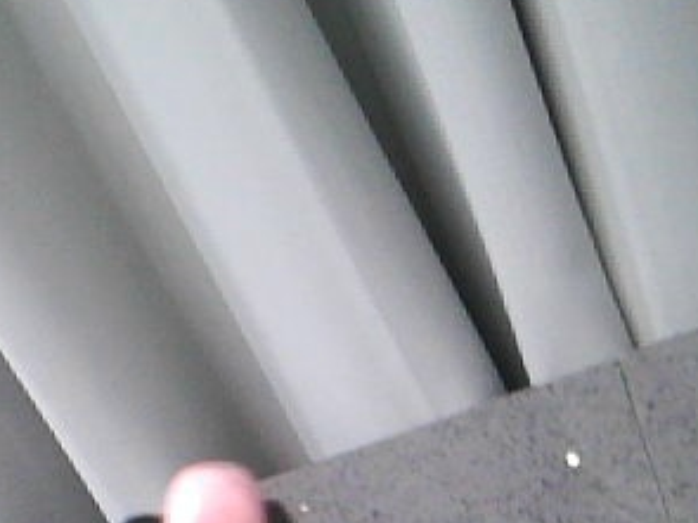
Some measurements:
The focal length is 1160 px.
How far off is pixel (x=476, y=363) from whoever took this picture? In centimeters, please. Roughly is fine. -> 48 cm.
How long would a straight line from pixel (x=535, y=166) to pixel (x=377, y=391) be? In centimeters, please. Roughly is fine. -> 11 cm.
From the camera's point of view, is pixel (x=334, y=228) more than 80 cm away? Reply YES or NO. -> NO.
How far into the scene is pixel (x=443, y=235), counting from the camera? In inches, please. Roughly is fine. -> 19 in.
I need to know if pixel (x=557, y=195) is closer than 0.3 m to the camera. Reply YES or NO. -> NO.
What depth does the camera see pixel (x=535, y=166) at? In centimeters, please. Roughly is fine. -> 44 cm.
